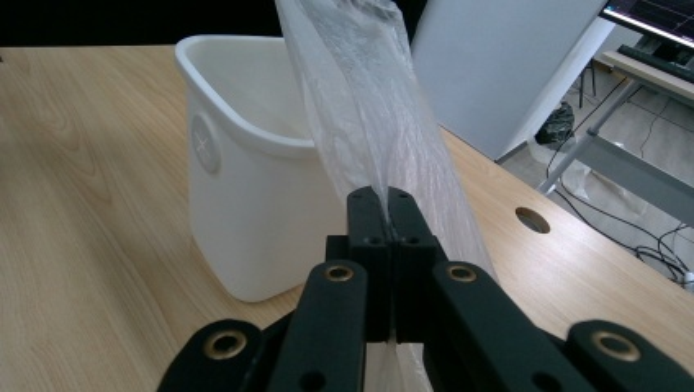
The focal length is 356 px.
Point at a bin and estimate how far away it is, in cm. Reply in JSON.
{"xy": [238, 221], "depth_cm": 20.8}
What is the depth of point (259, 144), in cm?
16.1
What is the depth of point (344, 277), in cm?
7.1
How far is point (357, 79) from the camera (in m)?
0.164
